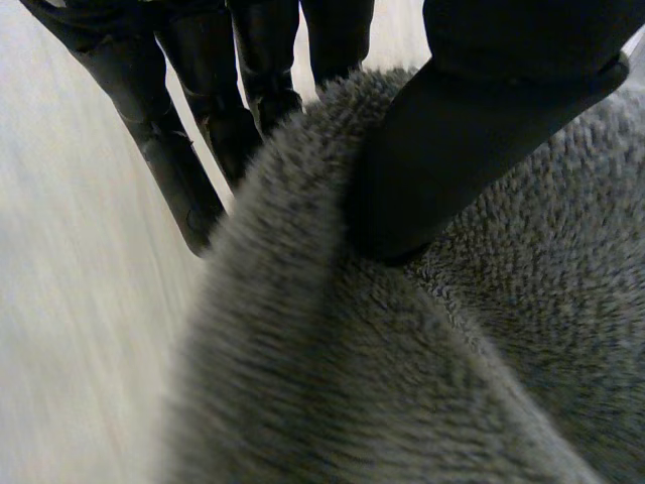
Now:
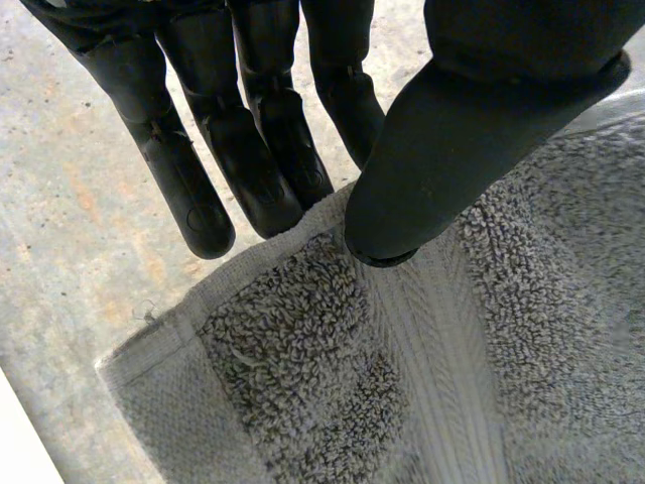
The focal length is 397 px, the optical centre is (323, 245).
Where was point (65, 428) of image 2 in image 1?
out of view
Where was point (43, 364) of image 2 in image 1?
out of view
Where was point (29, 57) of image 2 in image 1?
out of view
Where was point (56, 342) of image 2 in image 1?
out of view
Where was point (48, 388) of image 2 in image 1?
out of view
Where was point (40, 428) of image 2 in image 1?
out of view
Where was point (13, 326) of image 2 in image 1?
out of view
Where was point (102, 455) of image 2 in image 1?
out of view
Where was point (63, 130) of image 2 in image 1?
out of view
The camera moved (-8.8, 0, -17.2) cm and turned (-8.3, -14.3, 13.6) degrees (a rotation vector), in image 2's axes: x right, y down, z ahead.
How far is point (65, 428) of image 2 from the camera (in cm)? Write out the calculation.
In image 1: out of view, so can't triangulate
Estimated depth: about 61.5 cm
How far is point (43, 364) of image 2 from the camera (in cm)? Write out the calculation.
In image 1: out of view, so can't triangulate
Estimated depth: about 61.6 cm
